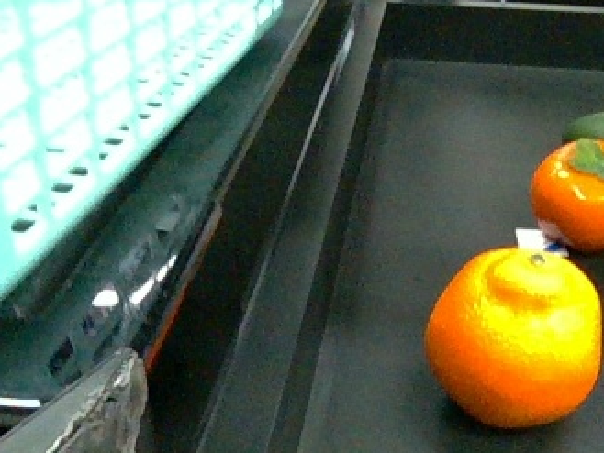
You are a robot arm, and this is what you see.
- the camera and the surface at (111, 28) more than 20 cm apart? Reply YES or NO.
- YES
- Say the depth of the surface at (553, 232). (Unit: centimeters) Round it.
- It's 54 cm away.
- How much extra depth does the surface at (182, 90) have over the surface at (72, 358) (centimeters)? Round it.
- 11 cm behind.
